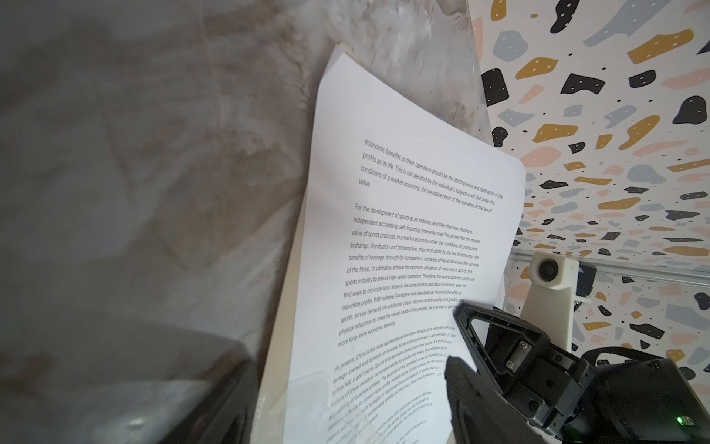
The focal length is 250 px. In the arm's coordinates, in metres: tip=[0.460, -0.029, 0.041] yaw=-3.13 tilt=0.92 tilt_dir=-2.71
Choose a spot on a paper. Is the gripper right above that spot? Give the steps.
Paper: at (415, 193)
Spot straight below the gripper: (298, 347)
Gap right in the picture: about 0.095 m
Gap up in the picture: about 0.065 m
Picture right, in the arm's axes = (cos(yaw), sin(yaw)) = (cos(-3.13), sin(-3.13)) = (-1.000, -0.012)
Picture up, in the arm's axes = (-sin(yaw), cos(yaw)) = (0.012, -1.000)
Move = gap right * picture right + gap up * picture up = 0.095 * (-1.000, -0.012) + 0.065 * (0.012, -1.000) = (-0.094, -0.066) m
Target = tip + move = (0.460, -0.029) + (-0.094, -0.066) = (0.366, -0.095) m
Distance to move = sqrt((-0.094)^2 + (-0.066)^2) = 0.115 m
Lined up (within 0.02 m)? 0.115 >= 0.02, so no
